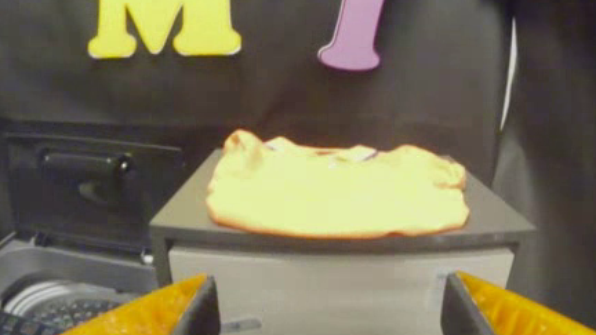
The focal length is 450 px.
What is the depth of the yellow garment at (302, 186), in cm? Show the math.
Real size ≈ 26.8 cm
Endpoints: (211, 178), (464, 202)
Size in pixels = √((464 - 211)² + (202 - 178)²) = 254 px
Depth = focal length · real size / size in pixels = 450 · 26.8 / 254 = 47.5 cm
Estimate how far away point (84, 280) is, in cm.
64.0
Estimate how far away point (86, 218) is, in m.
0.658
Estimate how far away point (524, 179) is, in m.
0.969
